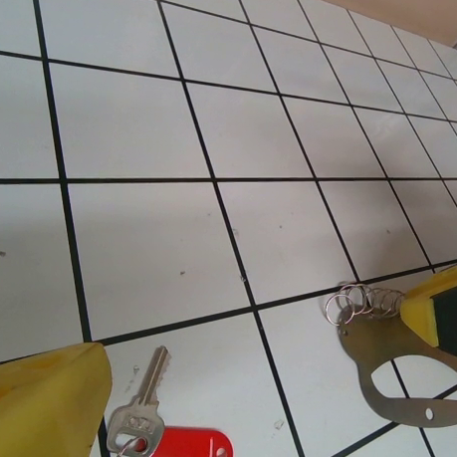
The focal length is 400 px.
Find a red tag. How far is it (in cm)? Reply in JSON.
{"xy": [180, 441], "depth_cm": 19.8}
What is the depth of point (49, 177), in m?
0.23
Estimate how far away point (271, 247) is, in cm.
29.0
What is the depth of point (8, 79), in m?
0.25
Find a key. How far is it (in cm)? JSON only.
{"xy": [137, 421], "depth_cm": 19.4}
